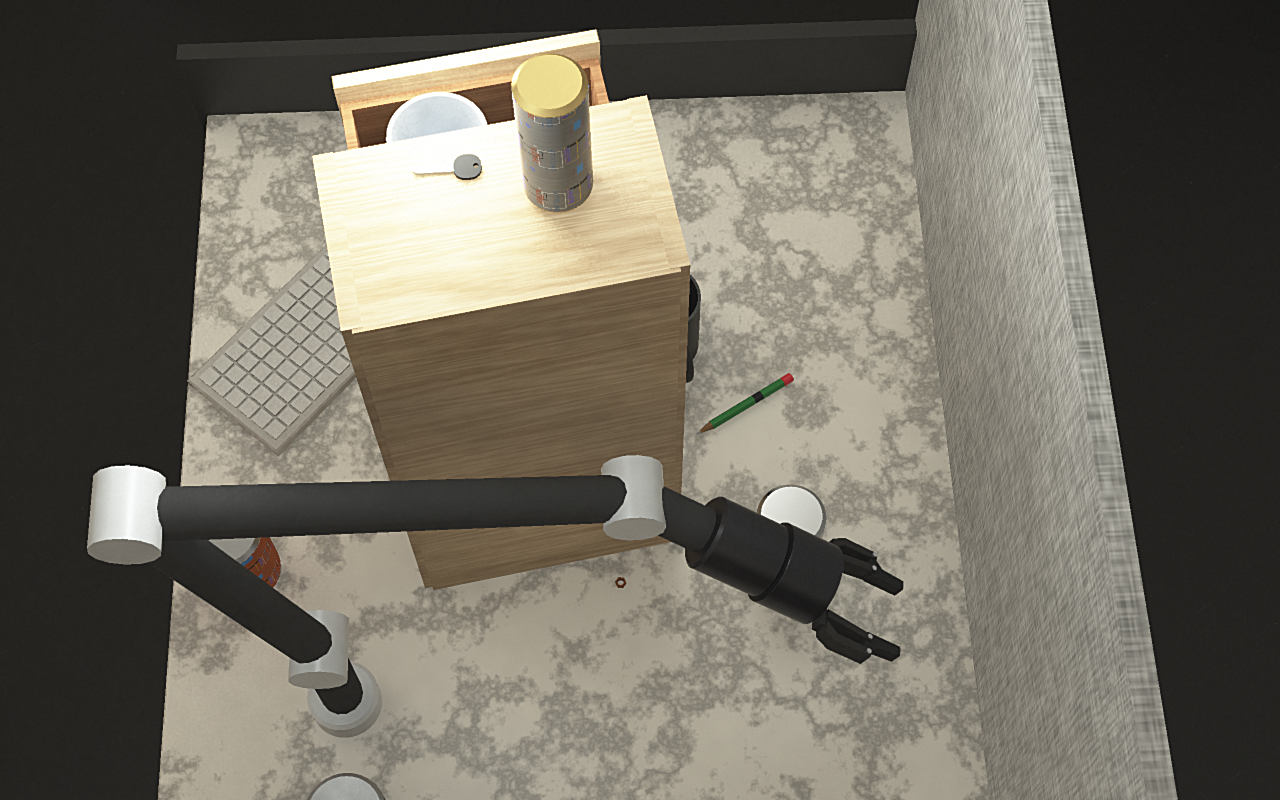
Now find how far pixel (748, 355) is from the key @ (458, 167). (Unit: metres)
Around 0.62 m
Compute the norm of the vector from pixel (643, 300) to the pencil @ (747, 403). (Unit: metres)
Around 0.55 m
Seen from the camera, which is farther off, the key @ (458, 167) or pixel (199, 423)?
Pixel (199, 423)
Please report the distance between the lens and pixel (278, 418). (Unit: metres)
Around 1.92 m
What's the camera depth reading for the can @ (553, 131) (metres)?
Around 1.29 m
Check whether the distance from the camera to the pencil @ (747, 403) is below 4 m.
Yes
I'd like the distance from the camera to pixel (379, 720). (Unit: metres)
Around 1.80 m
